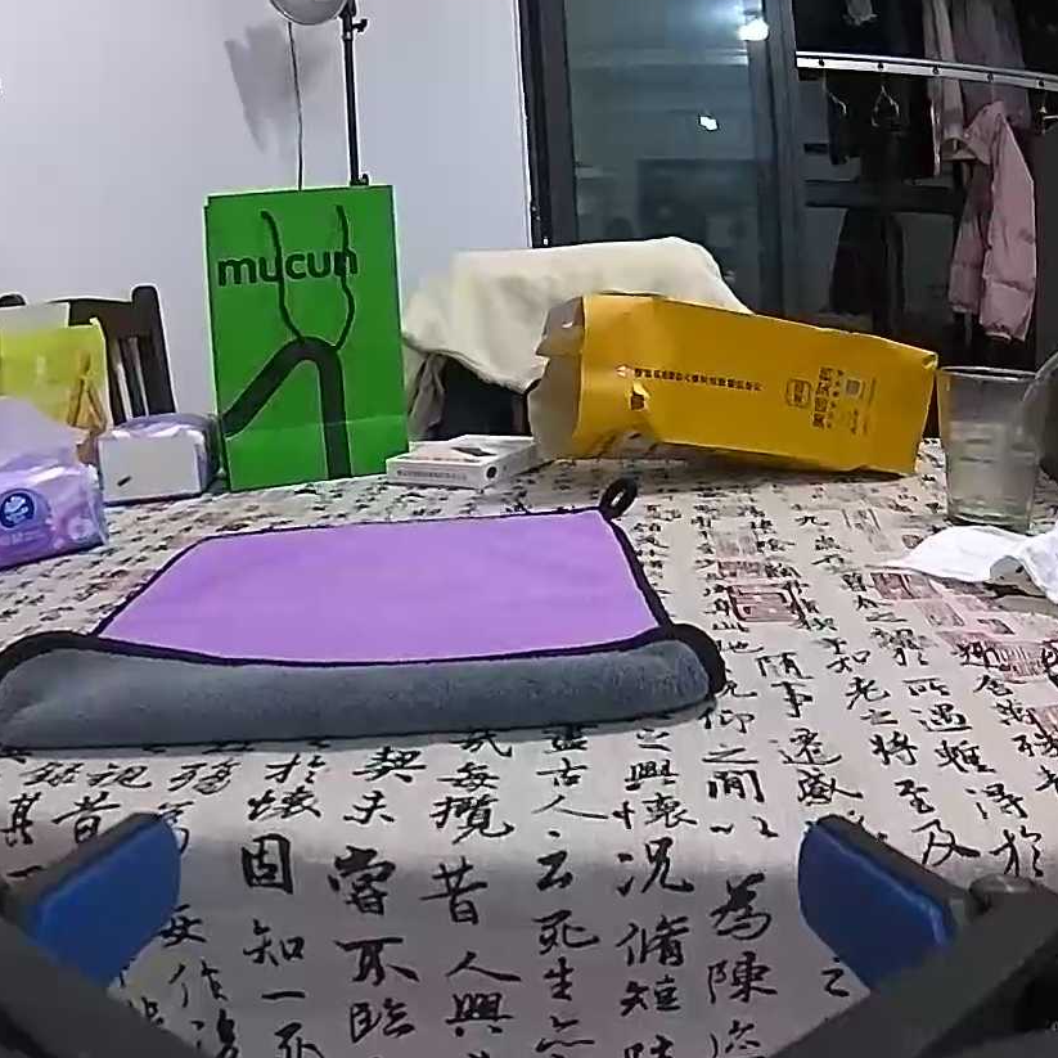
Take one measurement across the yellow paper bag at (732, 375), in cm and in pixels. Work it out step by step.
Real size ≈ 11.3 cm
Edges: (729, 453), (735, 312)
Size in pixels = √((735 − 729)² + (453 − 312)²) = 141 px
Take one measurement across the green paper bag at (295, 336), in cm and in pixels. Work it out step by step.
Real size ≈ 17.4 cm
Edges: (212, 342), (400, 330)
Size in pixels = √((400 − 212)² + (342 − 330)²) = 188 px
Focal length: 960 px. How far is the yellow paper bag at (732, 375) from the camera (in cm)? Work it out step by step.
Distance = focal length × real size / size in pixels = 960 × 11.3 / 141 = 76.9 cm
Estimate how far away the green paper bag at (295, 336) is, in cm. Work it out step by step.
Distance = focal length × real size / size in pixels = 960 × 17.4 / 188 = 88.9 cm
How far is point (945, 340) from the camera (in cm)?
332.8
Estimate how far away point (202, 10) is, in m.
1.689
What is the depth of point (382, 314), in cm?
85.5
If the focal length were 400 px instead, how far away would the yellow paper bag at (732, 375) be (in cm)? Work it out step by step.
Distance = focal length × real size / size in pixels = 400 × 11.3 / 141 = 32.1 cm
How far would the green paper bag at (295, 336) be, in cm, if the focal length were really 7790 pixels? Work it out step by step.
Distance = focal length × real size / size in pixels = 7790 × 17.4 / 188 = 721.0 cm
